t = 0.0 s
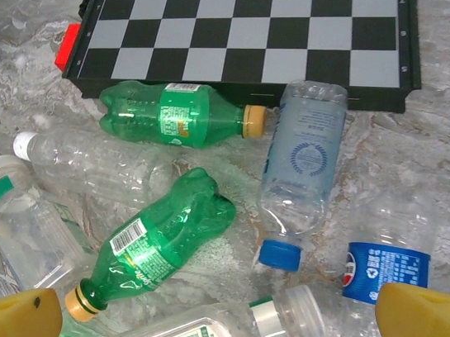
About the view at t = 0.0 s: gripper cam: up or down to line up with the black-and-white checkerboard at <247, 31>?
up
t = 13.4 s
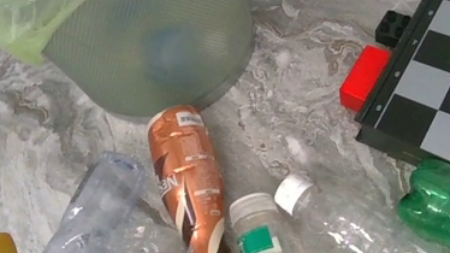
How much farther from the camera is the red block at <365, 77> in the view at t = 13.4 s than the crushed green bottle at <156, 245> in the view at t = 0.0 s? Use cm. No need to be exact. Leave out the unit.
20
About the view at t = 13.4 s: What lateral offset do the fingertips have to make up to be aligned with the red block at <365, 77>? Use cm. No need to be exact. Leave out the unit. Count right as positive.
11
